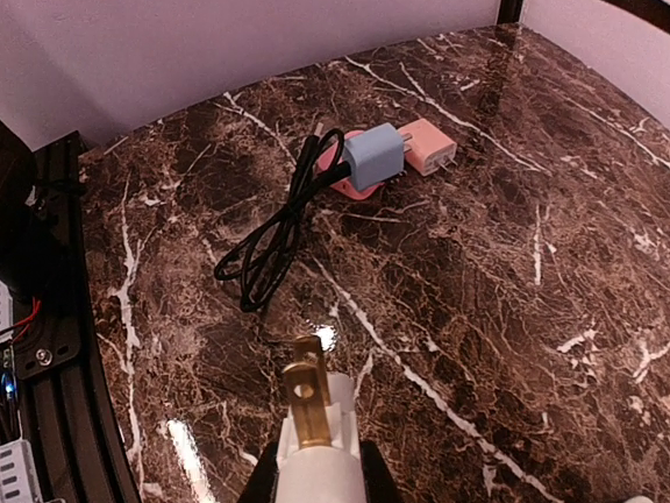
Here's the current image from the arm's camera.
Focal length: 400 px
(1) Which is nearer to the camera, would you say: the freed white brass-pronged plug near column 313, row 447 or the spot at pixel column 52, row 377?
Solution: the freed white brass-pronged plug near column 313, row 447
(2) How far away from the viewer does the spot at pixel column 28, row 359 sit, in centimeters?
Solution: 24.1 centimeters
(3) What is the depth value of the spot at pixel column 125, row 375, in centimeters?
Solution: 24.7 centimeters
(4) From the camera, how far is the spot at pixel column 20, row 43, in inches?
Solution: 11.8 inches
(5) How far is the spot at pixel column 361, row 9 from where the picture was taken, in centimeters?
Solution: 48.1 centimeters
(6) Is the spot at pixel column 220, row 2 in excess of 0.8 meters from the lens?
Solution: no
